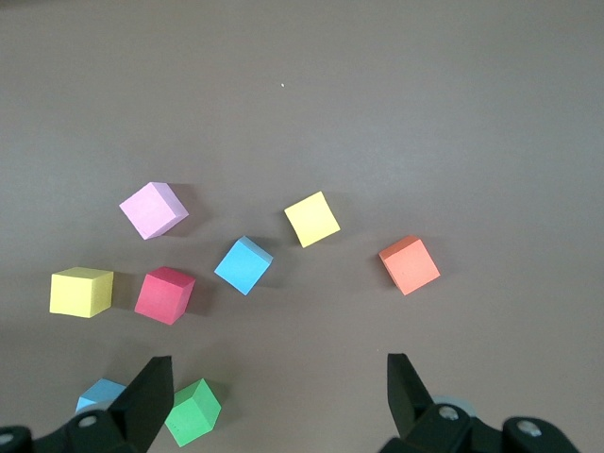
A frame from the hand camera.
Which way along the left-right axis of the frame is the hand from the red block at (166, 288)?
Right

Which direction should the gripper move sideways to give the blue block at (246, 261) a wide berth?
Right

